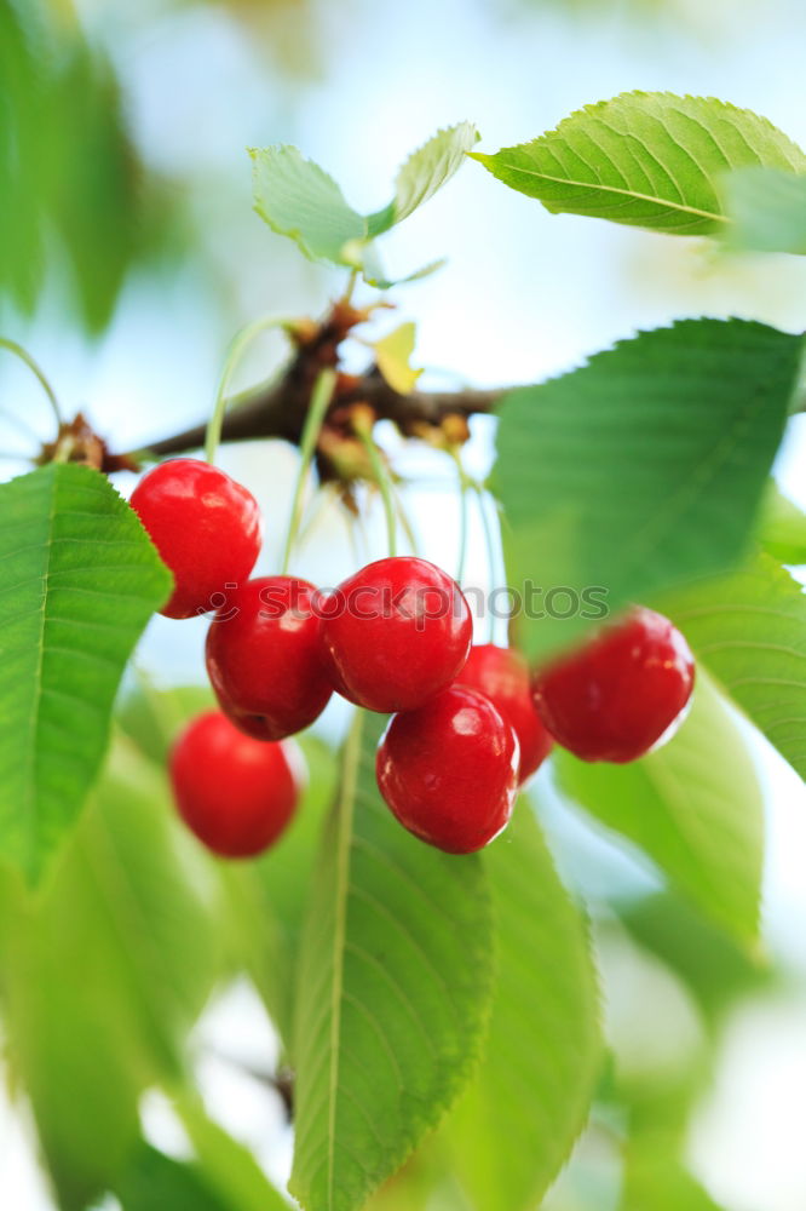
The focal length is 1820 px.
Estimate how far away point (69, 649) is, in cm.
20.3
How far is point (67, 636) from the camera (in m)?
0.204
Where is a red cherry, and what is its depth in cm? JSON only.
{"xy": [450, 770], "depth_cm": 23.0}
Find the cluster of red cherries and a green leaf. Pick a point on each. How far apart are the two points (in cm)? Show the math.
Cluster of red cherries: at (379, 672), depth ~ 22.3 cm
Green leaf: at (640, 468), depth ~ 18.8 cm
Difference across the image ~ 3.5 cm
Depth difference = 22.3 - 18.8 = 3.5 cm
Straight-line distance = sqrt(difference across the image**2 + depth difference**2) = sqrt(3.5**2 + 3.5**2) = 4.9 cm
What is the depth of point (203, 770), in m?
0.319
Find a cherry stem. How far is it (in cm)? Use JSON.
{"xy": [307, 454], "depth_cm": 26.5}
